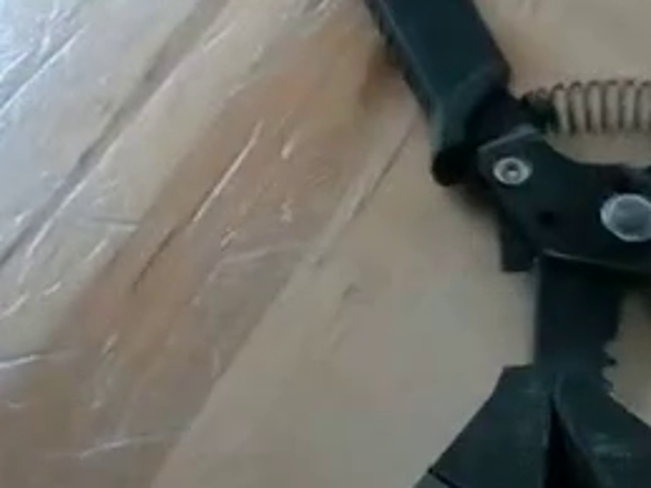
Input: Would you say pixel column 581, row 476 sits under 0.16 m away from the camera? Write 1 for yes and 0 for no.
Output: 1
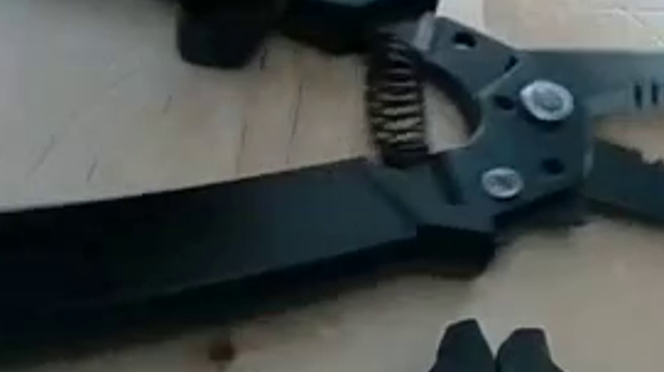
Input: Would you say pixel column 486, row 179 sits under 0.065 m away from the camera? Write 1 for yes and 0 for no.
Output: 0
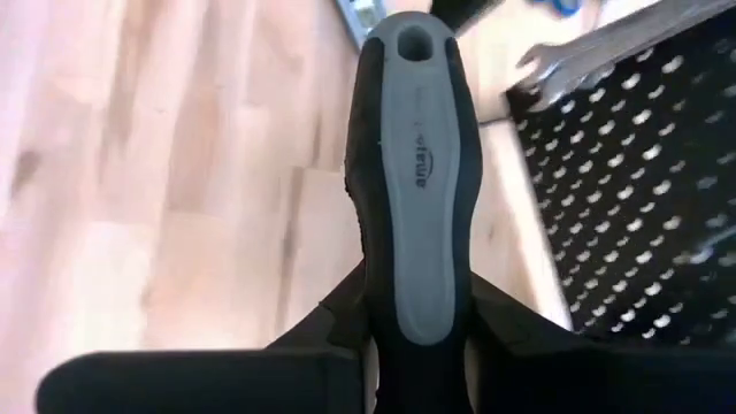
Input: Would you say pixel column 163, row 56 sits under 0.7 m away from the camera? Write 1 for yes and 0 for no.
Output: 1
